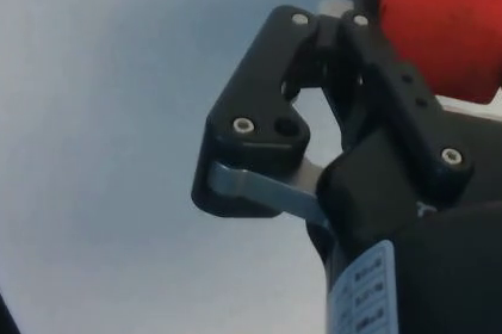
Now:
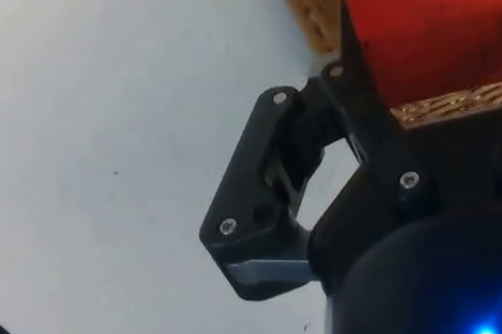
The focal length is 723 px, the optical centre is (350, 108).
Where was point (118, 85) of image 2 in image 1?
hidden
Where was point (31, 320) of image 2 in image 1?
[64, 322]
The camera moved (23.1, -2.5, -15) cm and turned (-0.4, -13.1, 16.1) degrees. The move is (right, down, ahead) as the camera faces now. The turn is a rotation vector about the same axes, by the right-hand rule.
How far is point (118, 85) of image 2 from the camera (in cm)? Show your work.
In image 1: hidden, so can't triangulate
Depth ≈ 43.3 cm
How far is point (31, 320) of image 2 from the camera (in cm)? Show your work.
In image 1: (64, 322)
Lens distortion: small
Without the rotation = (64, 322) rotated by (0.4, 13.1, -16.1) degrees = (305, 351)
Parallax in x = 305 - 31 = 274 px
Pixels from centre = 305 - 350 = -45 px
Depth = (focal length · move right - pixels from centre · move ahead) / parallax = (723 · 23.1 - (-45) · (-15)) / 274 = (16701.3 - 675) / 274 = 16026.3 / 274 = 58.5 cm
